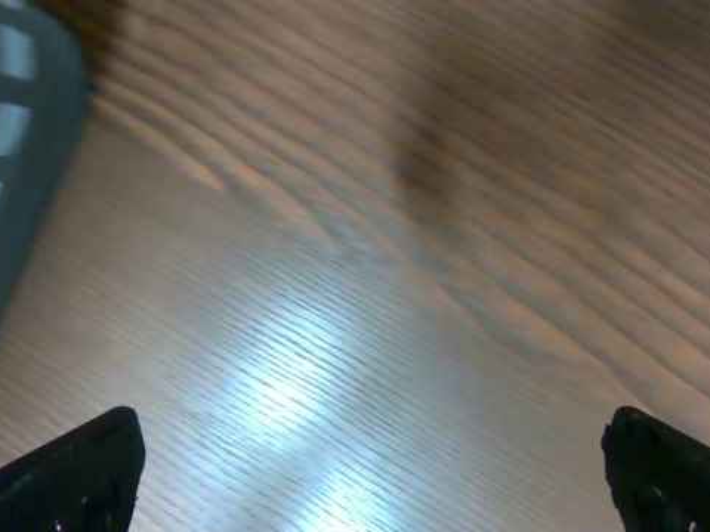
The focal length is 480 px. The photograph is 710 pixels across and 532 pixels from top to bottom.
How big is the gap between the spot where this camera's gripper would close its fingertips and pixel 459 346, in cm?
13.0

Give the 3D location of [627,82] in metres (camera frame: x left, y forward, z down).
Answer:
(-0.112, 0.192, -0.076)

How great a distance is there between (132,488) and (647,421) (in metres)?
0.098

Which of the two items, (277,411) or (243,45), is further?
(277,411)

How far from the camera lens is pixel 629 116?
7.64 inches

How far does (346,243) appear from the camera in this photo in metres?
0.219

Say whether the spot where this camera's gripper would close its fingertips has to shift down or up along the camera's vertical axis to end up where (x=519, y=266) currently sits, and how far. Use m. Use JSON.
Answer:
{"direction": "up", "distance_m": 0.034}

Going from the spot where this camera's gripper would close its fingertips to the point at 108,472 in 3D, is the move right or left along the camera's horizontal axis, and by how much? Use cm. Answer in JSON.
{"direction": "left", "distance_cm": 4.7}

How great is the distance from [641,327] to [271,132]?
18.5cm

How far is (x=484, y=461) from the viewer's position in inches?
8.75

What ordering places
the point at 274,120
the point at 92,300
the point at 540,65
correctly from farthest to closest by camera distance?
1. the point at 92,300
2. the point at 274,120
3. the point at 540,65

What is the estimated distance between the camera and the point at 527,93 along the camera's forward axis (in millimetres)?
199

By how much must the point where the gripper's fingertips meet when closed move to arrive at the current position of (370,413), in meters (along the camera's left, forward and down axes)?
(-0.006, 0.133, 0.036)

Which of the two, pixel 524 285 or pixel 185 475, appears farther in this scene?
pixel 185 475

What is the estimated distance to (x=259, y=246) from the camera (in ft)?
0.740

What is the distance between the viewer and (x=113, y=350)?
0.245 metres

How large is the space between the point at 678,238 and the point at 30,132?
273mm

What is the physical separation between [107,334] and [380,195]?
0.506ft

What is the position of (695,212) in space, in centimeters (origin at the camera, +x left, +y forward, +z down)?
(-14.2, 19.5, -2.3)

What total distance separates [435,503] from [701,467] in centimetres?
18.4

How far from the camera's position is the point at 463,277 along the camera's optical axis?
8.38 inches

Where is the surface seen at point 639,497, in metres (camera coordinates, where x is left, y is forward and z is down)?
(-0.048, 0.079, 0.039)

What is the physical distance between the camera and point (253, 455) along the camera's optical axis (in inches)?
9.46

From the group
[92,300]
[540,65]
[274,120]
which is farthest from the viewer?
[92,300]

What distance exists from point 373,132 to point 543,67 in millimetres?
76

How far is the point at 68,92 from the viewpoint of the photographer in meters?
0.212

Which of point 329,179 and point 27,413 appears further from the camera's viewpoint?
point 27,413
